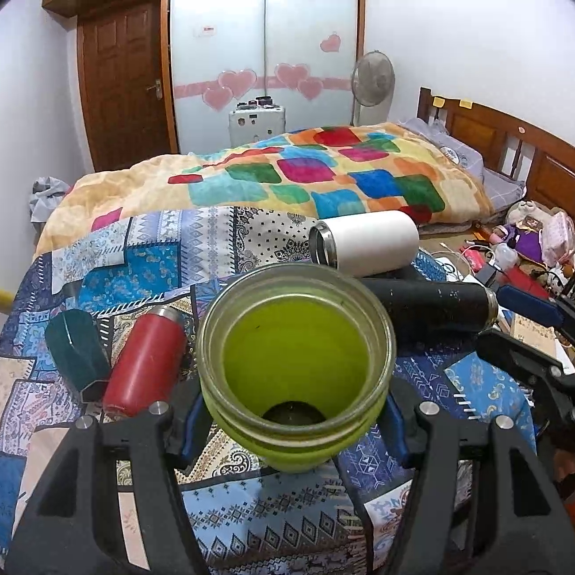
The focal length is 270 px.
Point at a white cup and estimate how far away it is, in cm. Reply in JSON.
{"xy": [366, 241], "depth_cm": 31.5}
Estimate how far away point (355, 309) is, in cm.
9.3
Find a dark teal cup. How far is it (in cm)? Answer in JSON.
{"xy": [74, 345], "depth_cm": 20.4}
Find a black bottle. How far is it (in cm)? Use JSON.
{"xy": [432, 305], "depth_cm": 25.0}
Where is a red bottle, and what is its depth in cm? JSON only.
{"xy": [144, 358], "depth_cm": 20.6}
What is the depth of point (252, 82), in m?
1.583
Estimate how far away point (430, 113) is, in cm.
127.3
